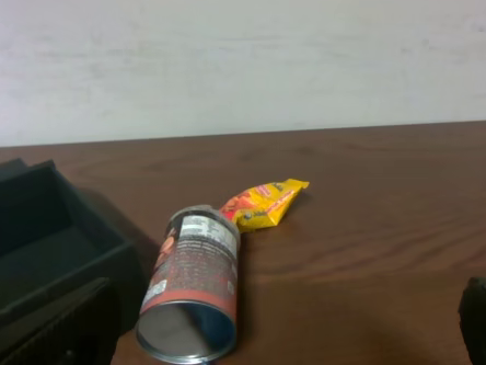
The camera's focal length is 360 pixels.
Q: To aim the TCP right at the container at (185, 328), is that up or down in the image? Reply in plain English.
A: Down.
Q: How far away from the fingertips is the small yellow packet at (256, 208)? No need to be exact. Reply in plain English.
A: The fingertips are 11 inches from the small yellow packet at (256, 208).
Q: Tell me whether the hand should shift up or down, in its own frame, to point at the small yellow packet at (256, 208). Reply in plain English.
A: In the gripper's frame, pointing straight at the small yellow packet at (256, 208) requires the gripper to move down.
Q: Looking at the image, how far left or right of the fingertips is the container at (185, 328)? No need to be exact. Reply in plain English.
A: It comes to 3 inches to the left.
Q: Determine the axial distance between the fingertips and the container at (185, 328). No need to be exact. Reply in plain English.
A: 4 inches in the pointing direction.
